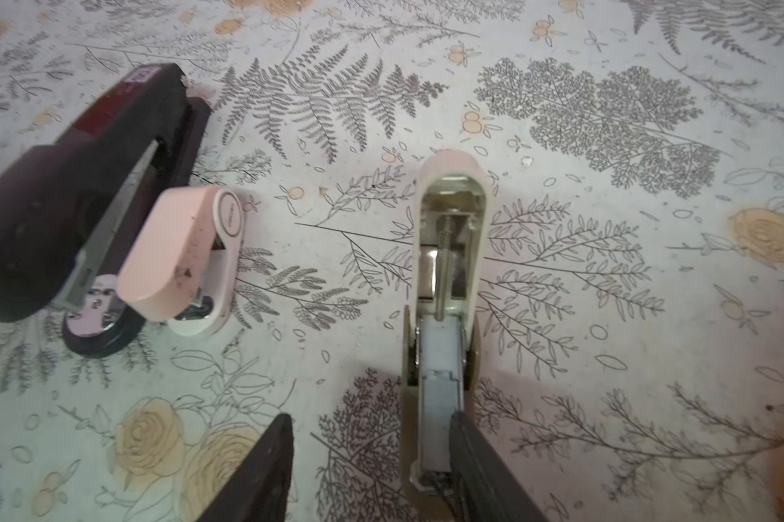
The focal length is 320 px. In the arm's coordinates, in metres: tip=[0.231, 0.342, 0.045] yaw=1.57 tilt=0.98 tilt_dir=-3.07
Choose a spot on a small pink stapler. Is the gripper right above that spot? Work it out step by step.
Small pink stapler: pixel (177, 273)
Going straight down, the gripper lands at: (377, 433)
Error right in the image ~ -0.071 m
Error up in the image ~ 0.050 m
Image right, in the arm's axes = (cos(yaw), sin(yaw)) = (cos(1.57), sin(1.57)) = (0.001, 1.000)
Image up, in the arm's axes = (-sin(yaw), cos(yaw)) = (-1.000, 0.001)
Move = error right * image right + error up * image up = -0.071 * (0.001, 1.000) + 0.050 * (-1.000, 0.001) = (-0.050, -0.071) m
New position = tip + move = (0.231, 0.342) + (-0.050, -0.071) = (0.181, 0.271) m
Distance to move = sqrt((-0.050)**2 + (-0.071)**2) = 0.087 m
Lined up (within 0.02 m)? 0.087 >= 0.02, so no
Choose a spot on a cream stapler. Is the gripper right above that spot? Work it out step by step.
Cream stapler: pixel (441, 340)
Going straight down, the gripper lands at: (377, 433)
Error right in the image ~ 0.026 m
Error up in the image ~ 0.027 m
Image right, in the arm's axes = (cos(yaw), sin(yaw)) = (cos(1.57), sin(1.57)) = (0.001, 1.000)
Image up, in the arm's axes = (-sin(yaw), cos(yaw)) = (-1.000, 0.001)
Move = error right * image right + error up * image up = 0.026 * (0.001, 1.000) + 0.027 * (-1.000, 0.001) = (-0.027, 0.026) m
New position = tip + move = (0.231, 0.342) + (-0.027, 0.026) = (0.204, 0.368) m
Distance to move = sqrt((-0.027)**2 + 0.026**2) = 0.037 m
Lined up (within 0.02 m)? 0.037 >= 0.02, so no
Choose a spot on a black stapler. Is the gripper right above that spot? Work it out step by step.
Black stapler: pixel (35, 248)
Going straight down, the gripper lands at: (377, 433)
Error right in the image ~ -0.113 m
Error up in the image ~ 0.054 m
Image right, in the arm's axes = (cos(yaw), sin(yaw)) = (cos(1.57), sin(1.57)) = (0.001, 1.000)
Image up, in the arm's axes = (-sin(yaw), cos(yaw)) = (-1.000, 0.001)
Move = error right * image right + error up * image up = -0.113 * (0.001, 1.000) + 0.054 * (-1.000, 0.001) = (-0.054, -0.113) m
New position = tip + move = (0.231, 0.342) + (-0.054, -0.113) = (0.177, 0.229) m
Distance to move = sqrt((-0.054)**2 + (-0.113)**2) = 0.125 m
Lined up (within 0.02 m)? 0.125 >= 0.02, so no
